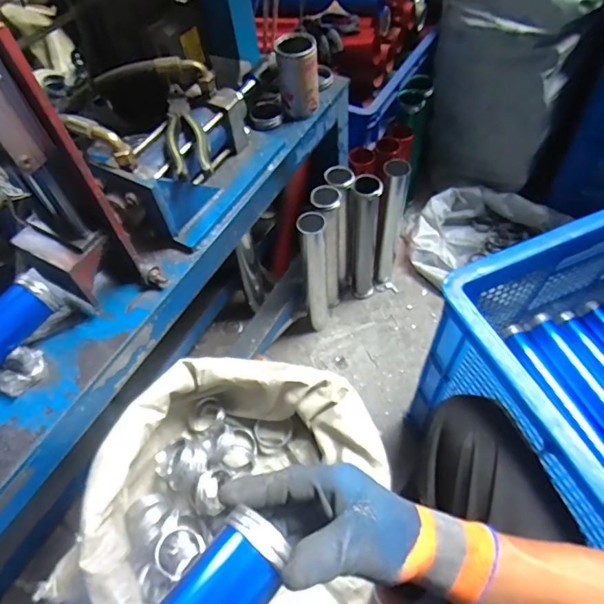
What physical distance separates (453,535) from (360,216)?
68.9 centimetres

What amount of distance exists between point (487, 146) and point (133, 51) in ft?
2.765

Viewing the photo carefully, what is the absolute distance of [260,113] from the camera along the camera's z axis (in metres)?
0.795

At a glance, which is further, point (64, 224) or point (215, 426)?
point (215, 426)

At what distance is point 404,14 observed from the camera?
104.4 cm

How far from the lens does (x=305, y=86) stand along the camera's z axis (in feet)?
2.422

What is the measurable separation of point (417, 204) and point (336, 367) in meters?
0.531

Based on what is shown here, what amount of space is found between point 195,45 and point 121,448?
62.9 centimetres

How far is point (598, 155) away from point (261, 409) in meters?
0.889

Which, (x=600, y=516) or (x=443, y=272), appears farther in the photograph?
(x=443, y=272)

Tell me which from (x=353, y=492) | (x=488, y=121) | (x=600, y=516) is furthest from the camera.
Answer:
(x=488, y=121)

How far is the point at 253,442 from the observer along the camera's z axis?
0.686 metres

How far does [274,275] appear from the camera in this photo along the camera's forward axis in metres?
1.121

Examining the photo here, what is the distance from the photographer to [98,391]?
557 mm

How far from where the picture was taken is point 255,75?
2.439 feet

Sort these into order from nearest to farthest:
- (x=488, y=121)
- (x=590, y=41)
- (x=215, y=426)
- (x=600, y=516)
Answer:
(x=600, y=516) < (x=215, y=426) < (x=590, y=41) < (x=488, y=121)

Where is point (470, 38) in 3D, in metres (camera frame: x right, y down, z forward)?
(0.368, -0.577, 1.001)

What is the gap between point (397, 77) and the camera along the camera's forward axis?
1006 millimetres

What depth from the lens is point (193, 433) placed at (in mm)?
669

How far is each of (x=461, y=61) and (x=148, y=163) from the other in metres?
0.802

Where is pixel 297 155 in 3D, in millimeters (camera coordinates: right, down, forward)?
(-8, -249, 779)

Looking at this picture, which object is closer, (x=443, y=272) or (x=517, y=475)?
(x=517, y=475)

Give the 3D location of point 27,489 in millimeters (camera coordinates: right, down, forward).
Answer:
(-304, 208, 508)
